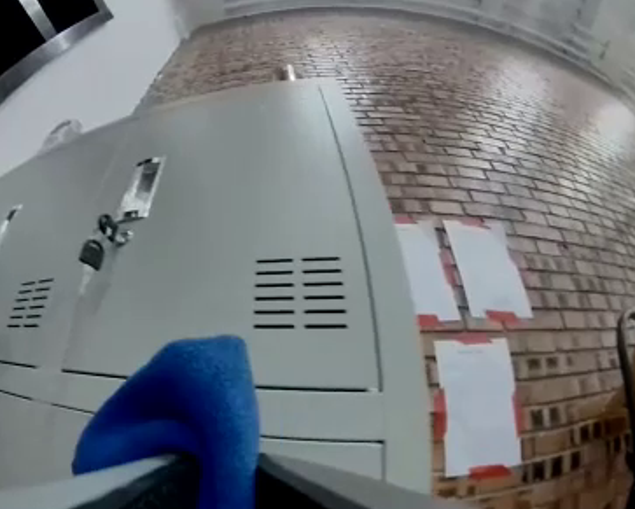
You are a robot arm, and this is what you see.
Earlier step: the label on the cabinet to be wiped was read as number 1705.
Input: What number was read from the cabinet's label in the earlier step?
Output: The number read from the cabinet's label was 1705.
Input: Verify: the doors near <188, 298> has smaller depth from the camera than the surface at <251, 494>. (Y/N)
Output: N
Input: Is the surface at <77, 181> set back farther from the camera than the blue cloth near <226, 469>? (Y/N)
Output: Y
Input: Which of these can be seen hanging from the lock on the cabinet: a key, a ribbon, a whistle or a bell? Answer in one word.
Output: Key
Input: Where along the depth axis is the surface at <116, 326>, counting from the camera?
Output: I'd say 6.8 inches.
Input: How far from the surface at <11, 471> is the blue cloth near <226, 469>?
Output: Just about 10.1 inches.
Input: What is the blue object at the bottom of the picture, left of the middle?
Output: It is a blue cloth held by the gripper.
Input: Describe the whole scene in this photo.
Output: A gripper holds a blue cloth in front of a grey metal cabinet with vent slots and a lock. To the right, sheets of white paper are fixed with red tape to a brick-patterned surface. A white wall and part of a dark, metal-framed panel show at the upper left.
